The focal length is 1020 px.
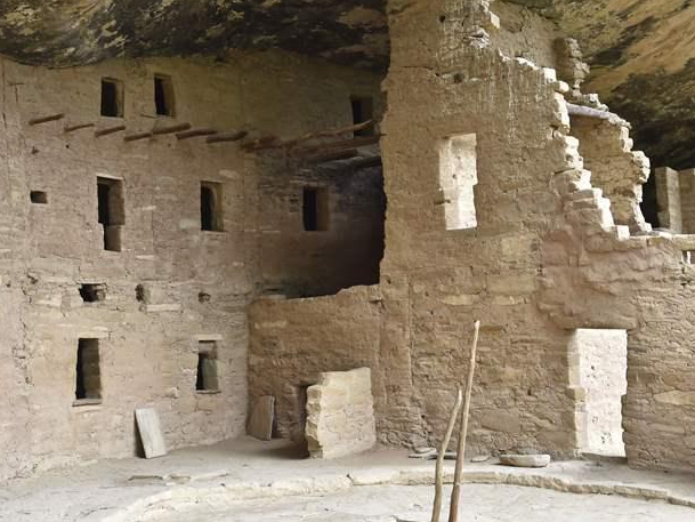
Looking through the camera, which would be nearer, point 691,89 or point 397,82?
point 397,82

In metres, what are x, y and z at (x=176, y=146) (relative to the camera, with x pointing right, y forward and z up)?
(-2.63, 15.54, 1.76)

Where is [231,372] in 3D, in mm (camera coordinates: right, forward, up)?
(-1837, 15988, -1766)

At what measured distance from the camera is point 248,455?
14.4 m

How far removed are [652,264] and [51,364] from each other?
7.75 metres

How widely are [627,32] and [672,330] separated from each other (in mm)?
6003

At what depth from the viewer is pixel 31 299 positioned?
13.1 m

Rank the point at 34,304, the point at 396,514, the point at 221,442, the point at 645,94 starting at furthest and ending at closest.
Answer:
the point at 645,94 → the point at 221,442 → the point at 34,304 → the point at 396,514

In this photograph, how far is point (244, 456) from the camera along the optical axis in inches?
565

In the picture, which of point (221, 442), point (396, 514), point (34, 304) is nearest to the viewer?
point (396, 514)

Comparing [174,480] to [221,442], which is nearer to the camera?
[174,480]

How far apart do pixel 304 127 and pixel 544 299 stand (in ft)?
19.6

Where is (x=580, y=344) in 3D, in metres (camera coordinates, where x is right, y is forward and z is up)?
(3.37, 15.04, -1.21)

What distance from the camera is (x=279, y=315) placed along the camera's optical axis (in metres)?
15.8

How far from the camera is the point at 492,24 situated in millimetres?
13944

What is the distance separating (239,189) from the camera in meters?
16.5

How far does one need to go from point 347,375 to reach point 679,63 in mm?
7923

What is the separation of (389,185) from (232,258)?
3149mm

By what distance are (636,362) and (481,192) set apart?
3.03 metres

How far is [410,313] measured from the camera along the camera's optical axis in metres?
14.4

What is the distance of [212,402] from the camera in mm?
15666

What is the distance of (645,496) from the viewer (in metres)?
11.4

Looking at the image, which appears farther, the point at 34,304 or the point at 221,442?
the point at 221,442
